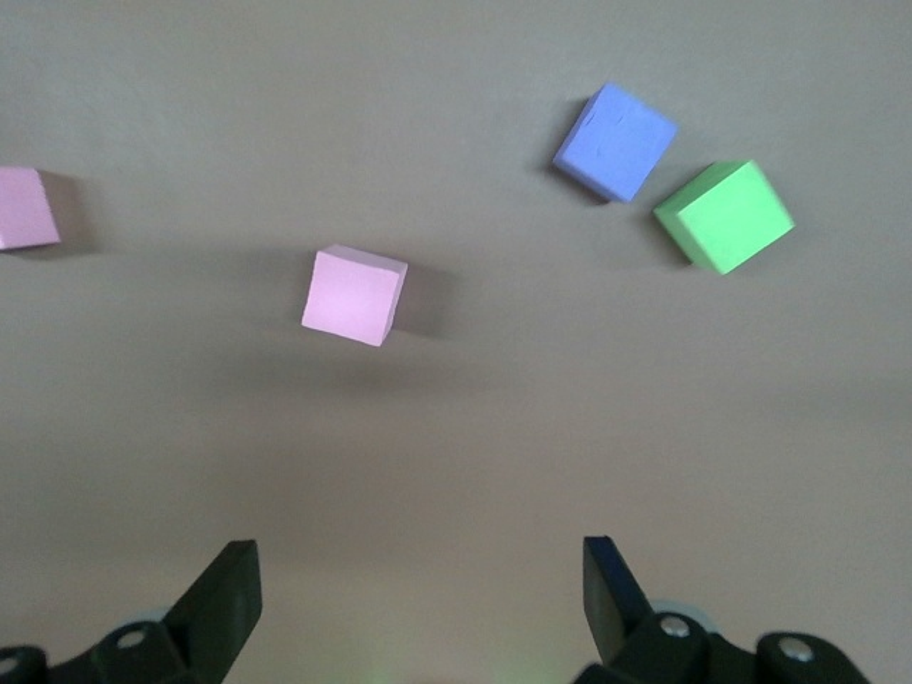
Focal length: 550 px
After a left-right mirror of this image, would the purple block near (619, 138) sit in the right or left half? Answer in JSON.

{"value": "left"}

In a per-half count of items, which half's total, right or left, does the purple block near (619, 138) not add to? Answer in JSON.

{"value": "left"}

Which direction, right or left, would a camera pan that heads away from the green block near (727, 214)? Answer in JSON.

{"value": "left"}

